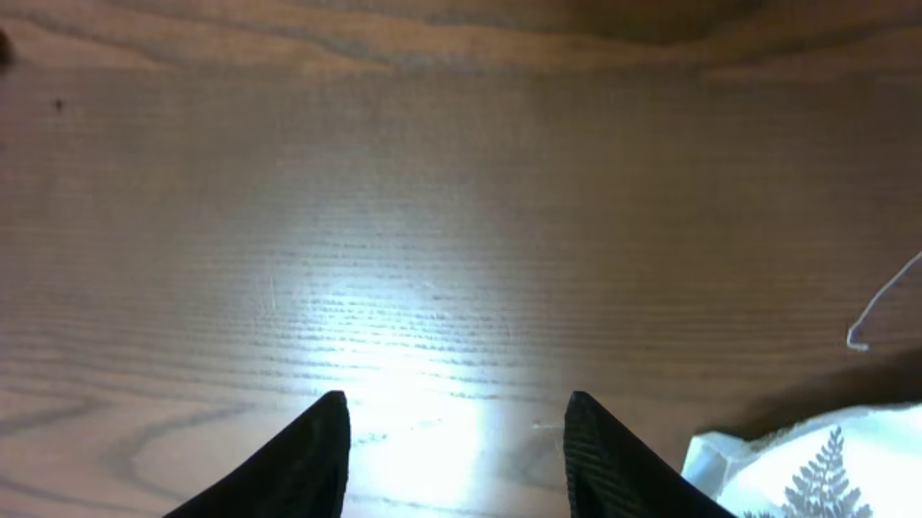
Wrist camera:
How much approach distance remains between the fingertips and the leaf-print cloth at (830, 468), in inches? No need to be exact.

4 inches

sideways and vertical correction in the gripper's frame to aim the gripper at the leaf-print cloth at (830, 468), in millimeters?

right by 190 millimeters and down by 126 millimeters

